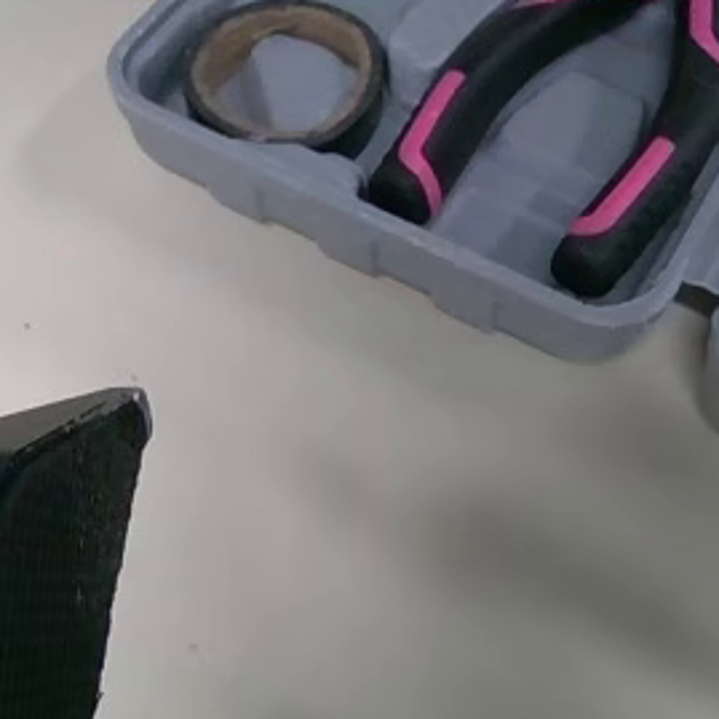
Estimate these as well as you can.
Width of the tape roll seen at x=343, y=36 please.
4.2 centimeters
the depth at the tape roll seen at x=343, y=36?
22.7 centimeters
